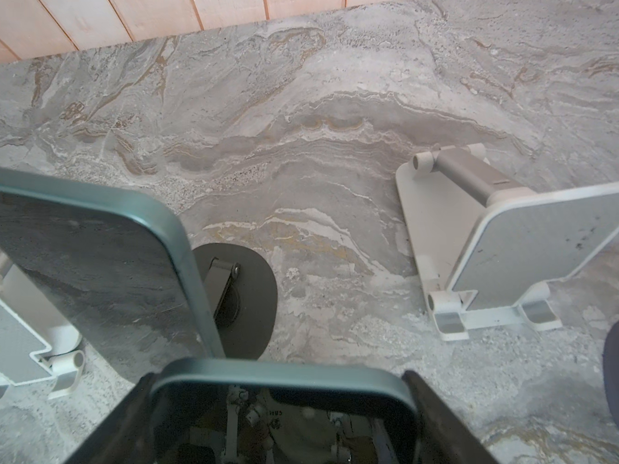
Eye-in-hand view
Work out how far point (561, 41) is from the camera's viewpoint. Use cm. 26.6 centimeters
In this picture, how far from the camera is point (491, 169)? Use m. 0.187 meters
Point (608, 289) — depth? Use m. 0.217 meters
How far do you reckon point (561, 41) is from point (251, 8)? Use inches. 10.6 inches
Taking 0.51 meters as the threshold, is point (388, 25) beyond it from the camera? no
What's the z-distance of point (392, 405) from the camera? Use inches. 3.2 inches
